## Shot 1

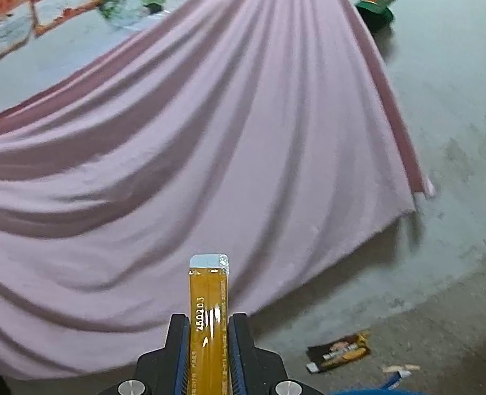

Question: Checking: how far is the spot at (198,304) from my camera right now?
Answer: 4.8 inches

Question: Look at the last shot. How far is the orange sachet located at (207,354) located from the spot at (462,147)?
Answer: 53.2 inches

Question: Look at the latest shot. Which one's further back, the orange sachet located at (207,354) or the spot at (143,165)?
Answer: The spot at (143,165)

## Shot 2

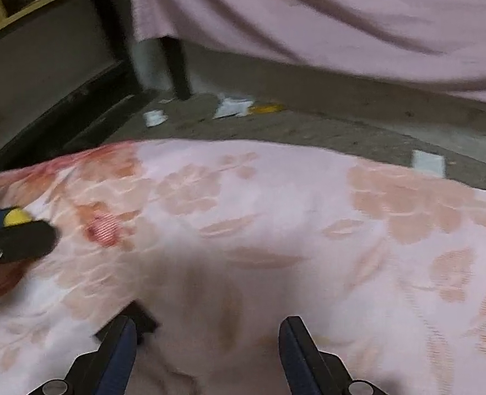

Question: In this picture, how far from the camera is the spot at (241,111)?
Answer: 44.7 inches

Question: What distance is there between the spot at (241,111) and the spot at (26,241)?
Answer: 41.2 inches

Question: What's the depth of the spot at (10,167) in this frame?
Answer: 37.9 inches

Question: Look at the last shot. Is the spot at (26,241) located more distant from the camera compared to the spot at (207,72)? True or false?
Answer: False

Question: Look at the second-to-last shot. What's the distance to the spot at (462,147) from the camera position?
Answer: 43.7 inches

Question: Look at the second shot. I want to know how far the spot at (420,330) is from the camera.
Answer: 4.2 inches

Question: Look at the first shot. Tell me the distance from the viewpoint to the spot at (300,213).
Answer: 39.3 inches

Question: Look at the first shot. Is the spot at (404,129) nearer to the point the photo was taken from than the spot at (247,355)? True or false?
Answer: False

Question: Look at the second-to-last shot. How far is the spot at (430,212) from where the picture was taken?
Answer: 43.8 inches

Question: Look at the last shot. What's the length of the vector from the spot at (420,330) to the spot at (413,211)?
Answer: 2.1 inches

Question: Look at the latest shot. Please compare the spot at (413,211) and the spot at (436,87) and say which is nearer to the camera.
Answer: The spot at (413,211)

